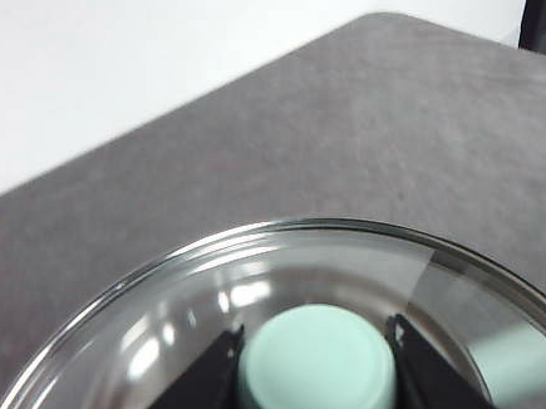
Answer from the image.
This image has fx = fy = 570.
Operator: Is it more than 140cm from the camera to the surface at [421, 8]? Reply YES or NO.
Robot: NO
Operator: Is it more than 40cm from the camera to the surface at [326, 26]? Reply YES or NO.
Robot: YES
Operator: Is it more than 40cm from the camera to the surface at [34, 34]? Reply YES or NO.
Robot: YES
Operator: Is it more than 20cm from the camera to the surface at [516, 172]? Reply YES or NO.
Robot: YES
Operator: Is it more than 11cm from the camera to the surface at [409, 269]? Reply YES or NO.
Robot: YES
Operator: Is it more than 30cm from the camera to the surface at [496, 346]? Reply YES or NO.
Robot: NO
